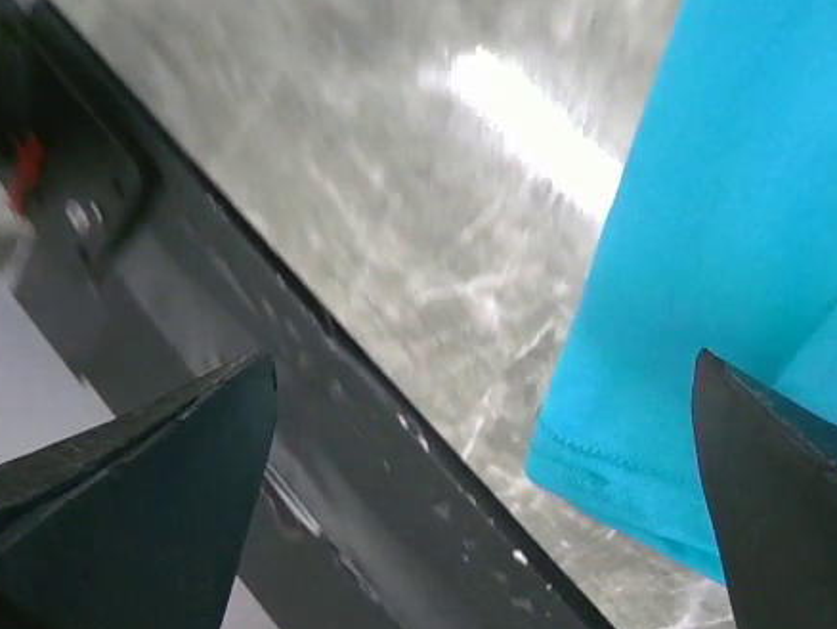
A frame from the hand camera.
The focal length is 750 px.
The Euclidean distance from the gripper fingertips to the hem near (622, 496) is 9.9 cm.
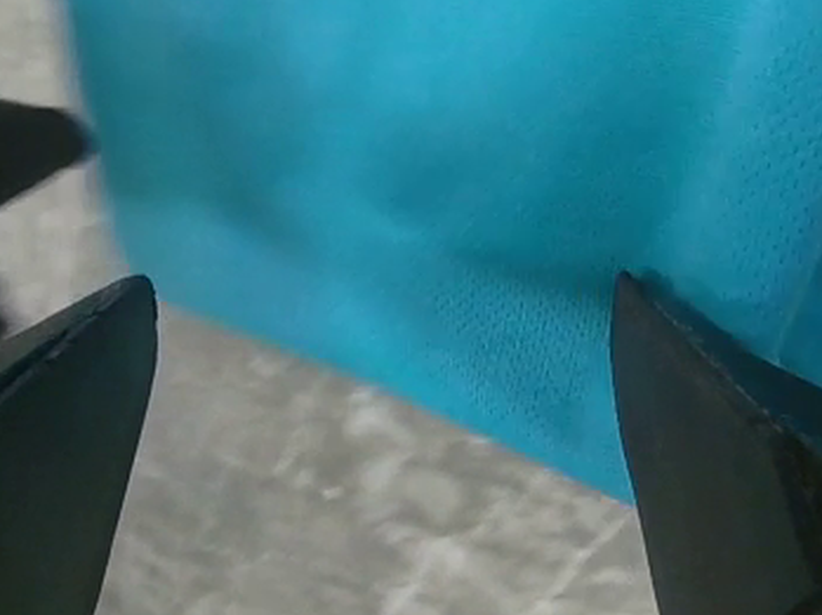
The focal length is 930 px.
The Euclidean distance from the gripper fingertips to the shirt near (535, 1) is 5.7 cm.
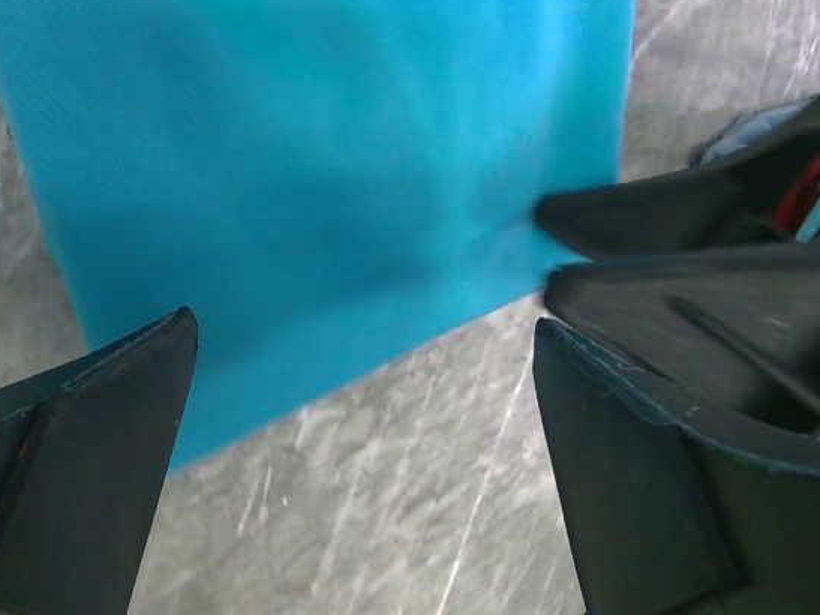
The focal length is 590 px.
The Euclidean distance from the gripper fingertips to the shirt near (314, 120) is 7.3 cm.
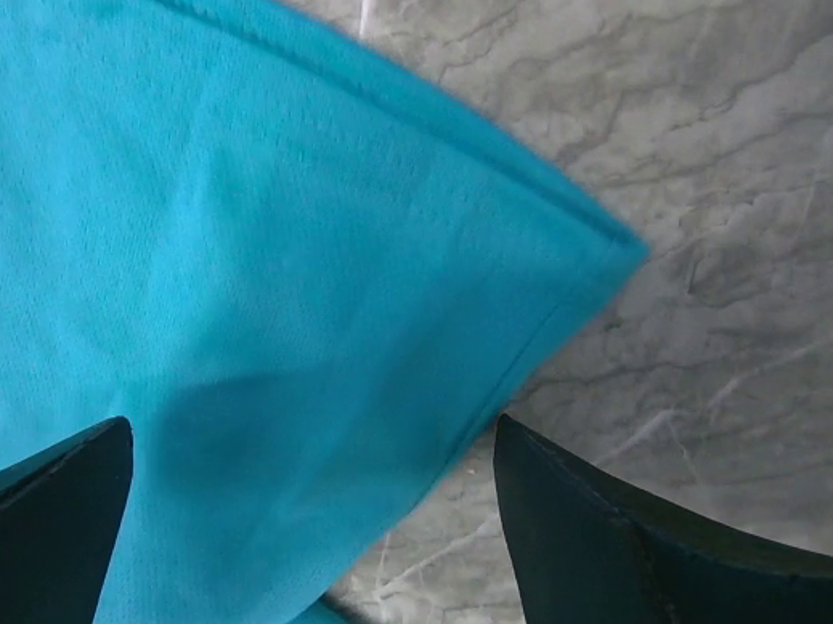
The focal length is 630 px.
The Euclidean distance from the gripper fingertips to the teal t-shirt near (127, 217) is 7.1 cm.
